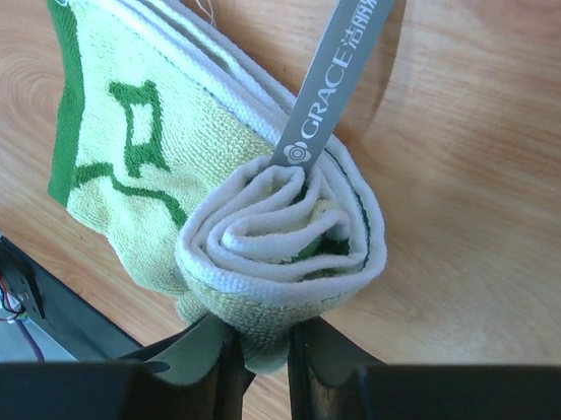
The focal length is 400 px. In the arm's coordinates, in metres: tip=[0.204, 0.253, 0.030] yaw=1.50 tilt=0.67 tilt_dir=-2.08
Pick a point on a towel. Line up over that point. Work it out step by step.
Towel: at (171, 119)
Spot straight below the gripper: (293, 270)
Error right in the picture: about -0.047 m
Error up in the picture: about 0.057 m
Picture right, in the arm's axes = (cos(yaw), sin(yaw)) = (cos(1.50), sin(1.50)) = (0.071, 0.997)
Picture up, in the arm's axes = (-sin(yaw), cos(yaw)) = (-0.997, 0.071)
Move = error right * picture right + error up * picture up = -0.047 * (0.071, 0.997) + 0.057 * (-0.997, 0.071) = (-0.060, -0.043) m
Goal = tip + move = (0.204, 0.253) + (-0.060, -0.043) = (0.144, 0.210) m
Length of the move = sqrt((-0.060)^2 + (-0.043)^2) = 0.074 m
Lined up to begin with (within 0.02 m)? 0.074 >= 0.02, so no
